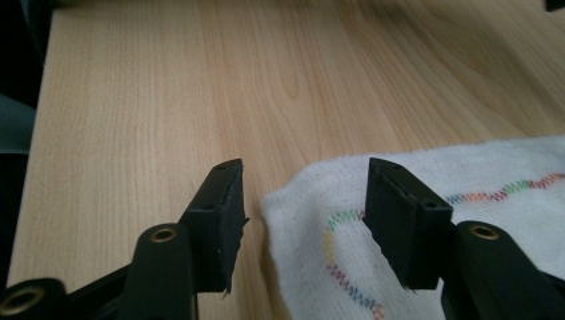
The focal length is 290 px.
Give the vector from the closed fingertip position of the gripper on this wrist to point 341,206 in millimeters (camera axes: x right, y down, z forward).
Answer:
(19, 15, 21)

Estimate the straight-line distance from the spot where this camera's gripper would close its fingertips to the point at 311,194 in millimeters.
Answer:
24

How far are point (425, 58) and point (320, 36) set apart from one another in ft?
0.229

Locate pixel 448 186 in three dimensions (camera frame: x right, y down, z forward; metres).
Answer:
(0.083, 0.013, 0.144)

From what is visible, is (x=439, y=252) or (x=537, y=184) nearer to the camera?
(x=439, y=252)

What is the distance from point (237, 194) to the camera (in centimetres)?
9.1

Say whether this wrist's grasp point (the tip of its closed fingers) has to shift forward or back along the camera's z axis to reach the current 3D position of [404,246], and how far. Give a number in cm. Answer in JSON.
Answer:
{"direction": "back", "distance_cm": 3.7}

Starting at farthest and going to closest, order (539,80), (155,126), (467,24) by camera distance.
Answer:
1. (467,24)
2. (539,80)
3. (155,126)

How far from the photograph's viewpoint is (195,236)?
0.227ft

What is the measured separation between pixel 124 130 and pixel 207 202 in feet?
0.303

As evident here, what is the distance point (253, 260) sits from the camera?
11.8cm

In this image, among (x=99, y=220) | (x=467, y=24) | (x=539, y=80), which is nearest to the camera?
(x=99, y=220)

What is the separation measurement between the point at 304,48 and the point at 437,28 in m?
0.102

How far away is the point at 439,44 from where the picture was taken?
0.195 meters

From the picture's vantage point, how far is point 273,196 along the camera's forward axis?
0.433 ft

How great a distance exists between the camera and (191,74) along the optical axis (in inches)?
6.34

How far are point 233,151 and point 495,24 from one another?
0.714 feet

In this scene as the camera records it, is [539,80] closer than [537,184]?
No

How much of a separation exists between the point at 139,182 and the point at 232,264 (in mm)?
72

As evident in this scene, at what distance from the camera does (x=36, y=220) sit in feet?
0.382

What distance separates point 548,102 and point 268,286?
203 mm

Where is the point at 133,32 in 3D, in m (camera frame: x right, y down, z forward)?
(-0.088, -0.076, 0.172)

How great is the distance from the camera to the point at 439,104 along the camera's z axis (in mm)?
169

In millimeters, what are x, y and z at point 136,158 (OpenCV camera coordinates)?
(-67, -1, 134)

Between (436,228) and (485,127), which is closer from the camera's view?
(436,228)

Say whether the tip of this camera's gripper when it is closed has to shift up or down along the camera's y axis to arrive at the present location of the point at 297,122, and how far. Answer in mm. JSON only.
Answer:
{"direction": "up", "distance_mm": 26}

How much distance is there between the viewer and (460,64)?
0.617 ft
